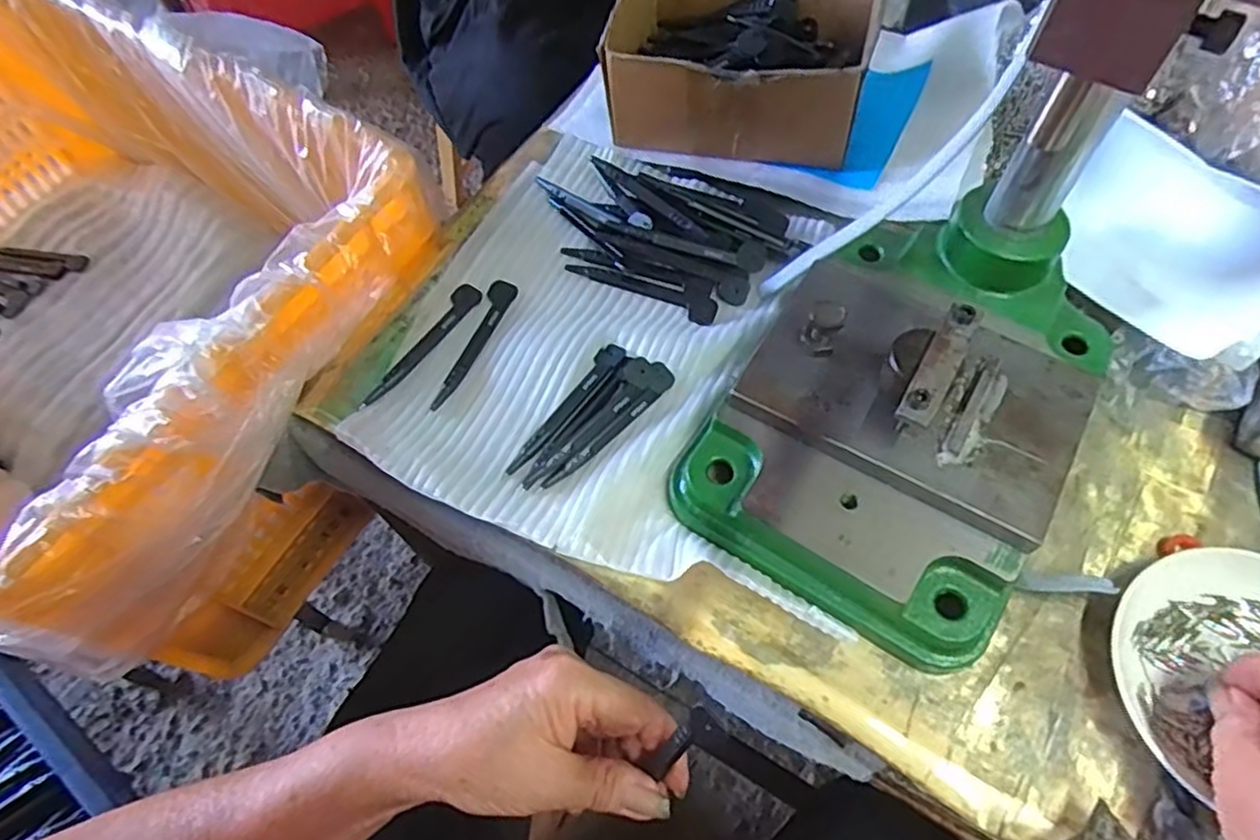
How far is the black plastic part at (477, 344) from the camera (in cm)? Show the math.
Edge pixels: (509, 282), (429, 408)
Actual size ≈ 8.9 cm
Size in pixels = √((509 - 429)² + (408 - 282)²) = 149 px
Focal length ≈ 720 px
Depth = focal length · actual size / size in pixels = 720 · 8.9 / 149 = 43.0 cm
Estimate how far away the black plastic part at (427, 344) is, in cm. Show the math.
Edge pixels: (476, 288), (360, 406)
Actual size ≈ 9.8 cm
Size in pixels = √((476 - 360)² + (406 - 288)²) = 165 px
Depth = focal length · actual size / size in pixels = 720 · 9.8 / 165 = 42.8 cm
